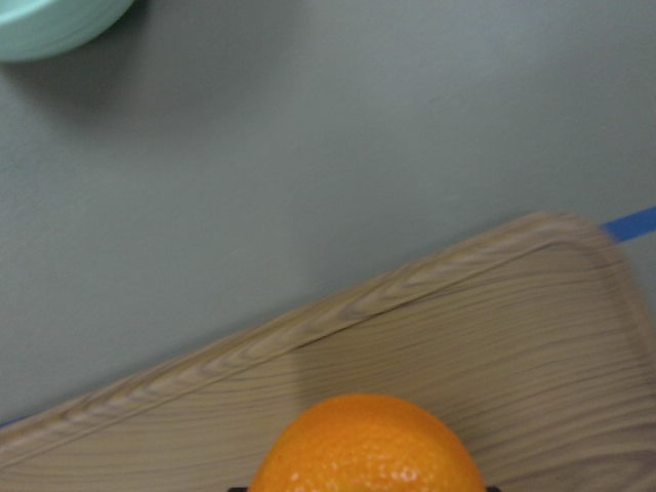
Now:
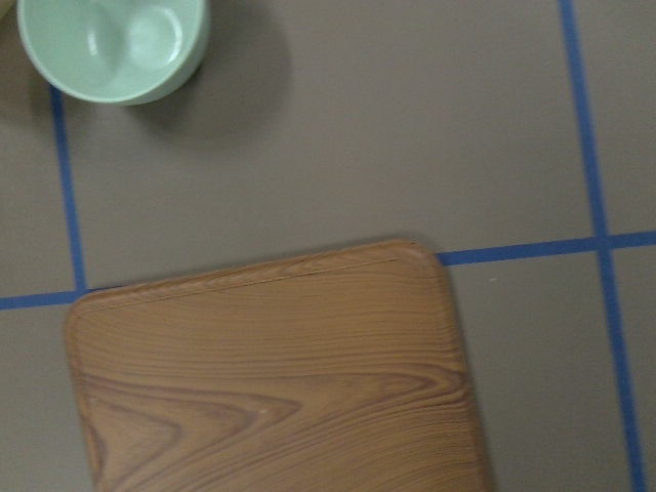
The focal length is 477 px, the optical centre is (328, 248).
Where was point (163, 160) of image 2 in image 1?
[90, 160]
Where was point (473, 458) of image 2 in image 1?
out of view
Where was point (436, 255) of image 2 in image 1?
[603, 227]
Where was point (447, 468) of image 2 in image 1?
out of view
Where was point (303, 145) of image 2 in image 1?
[336, 93]
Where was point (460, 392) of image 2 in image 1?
out of view
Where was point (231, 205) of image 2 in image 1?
[228, 214]
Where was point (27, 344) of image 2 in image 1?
out of view
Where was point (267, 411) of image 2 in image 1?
out of view
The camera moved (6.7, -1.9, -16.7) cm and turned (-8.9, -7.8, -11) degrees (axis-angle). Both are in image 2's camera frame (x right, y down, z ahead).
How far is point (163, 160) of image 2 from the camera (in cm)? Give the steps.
In image 1: (90, 160)
Lens distortion: small
Corrected for the turn = (90, 160) rotated by (8.9, 7.8, 11) degrees = (185, 50)
Parallax in y = 50 − 160 = -110 px
Pixels from centre = 50 − 248 = -198 px
Depth = (focal length × move down − pixels from centre × move ahead) ÷ parallax = (477 × (-1.9) − (-198) × (-16.7)) ÷ (-110) = (-906.3 − 3306.6) ÷ (-110) = -4212.9 ÷ (-110) = 38.3 cm
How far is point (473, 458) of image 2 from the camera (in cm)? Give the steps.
In image 1: out of view, so can't triangulate
Depth ≈ 34.3 cm
